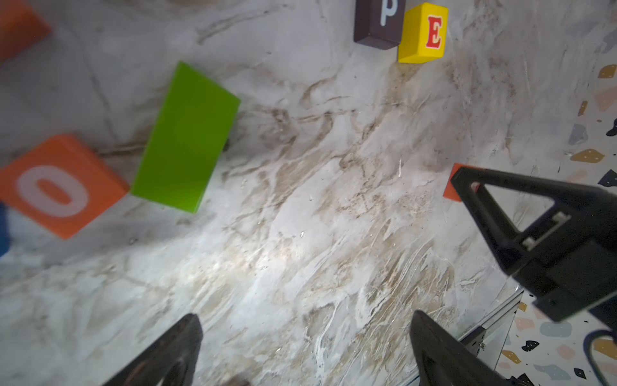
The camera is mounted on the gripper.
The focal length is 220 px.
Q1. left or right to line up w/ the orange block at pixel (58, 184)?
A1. left

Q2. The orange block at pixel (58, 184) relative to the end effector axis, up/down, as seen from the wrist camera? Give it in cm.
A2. A correction of 5 centimetres up.

